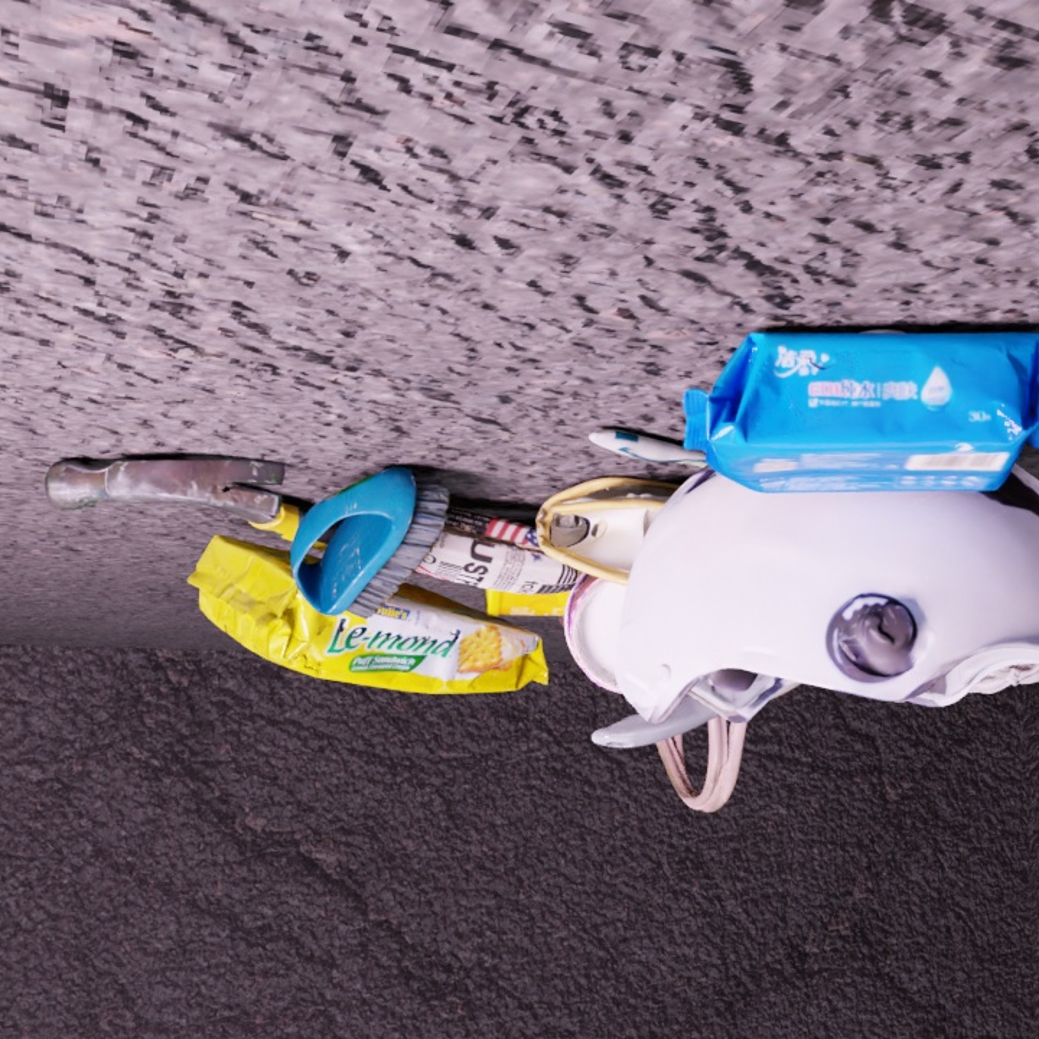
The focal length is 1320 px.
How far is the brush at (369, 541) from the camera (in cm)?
81.8
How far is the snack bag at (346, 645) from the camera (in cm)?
99.5
